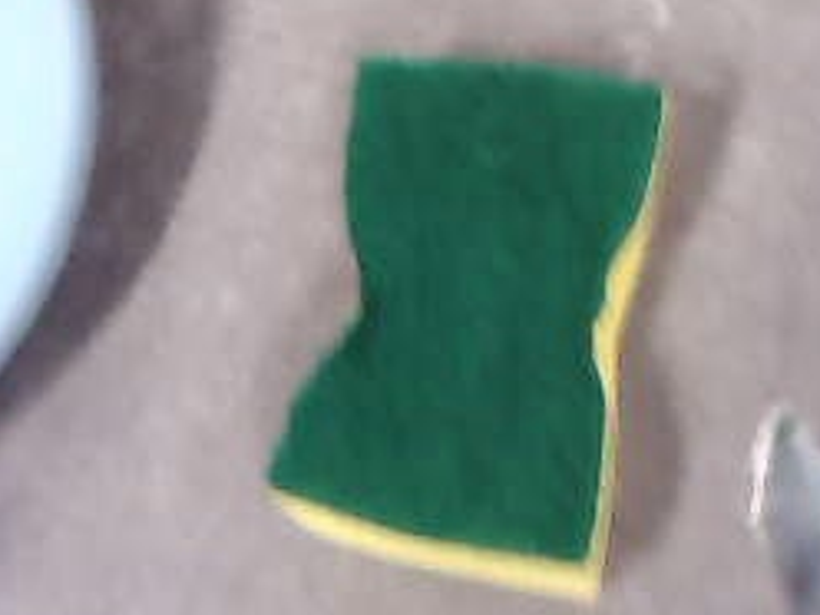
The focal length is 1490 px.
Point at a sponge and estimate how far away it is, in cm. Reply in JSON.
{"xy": [454, 441], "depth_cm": 29.1}
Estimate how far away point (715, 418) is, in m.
0.31
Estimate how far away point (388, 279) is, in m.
0.31
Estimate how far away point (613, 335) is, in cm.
30.7
